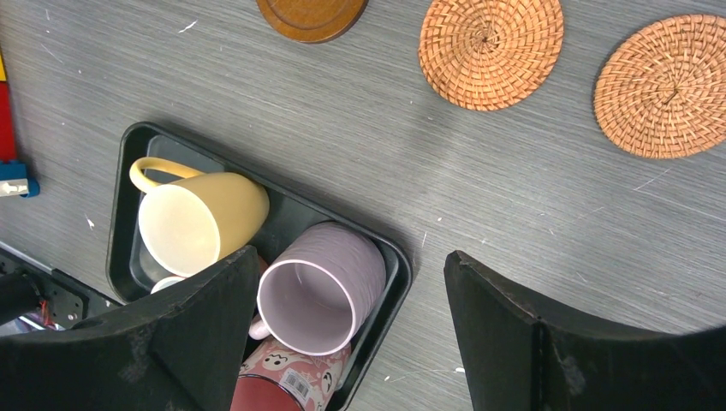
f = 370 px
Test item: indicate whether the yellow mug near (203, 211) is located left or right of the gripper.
left
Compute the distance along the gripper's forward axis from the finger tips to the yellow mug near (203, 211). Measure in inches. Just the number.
4.2
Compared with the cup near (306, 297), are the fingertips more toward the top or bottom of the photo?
Top
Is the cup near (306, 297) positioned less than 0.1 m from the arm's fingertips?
No
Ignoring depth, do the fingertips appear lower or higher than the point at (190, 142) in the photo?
Lower
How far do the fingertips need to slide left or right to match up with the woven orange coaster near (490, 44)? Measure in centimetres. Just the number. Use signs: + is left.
-10.7
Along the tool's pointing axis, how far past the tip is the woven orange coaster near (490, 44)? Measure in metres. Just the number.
0.202
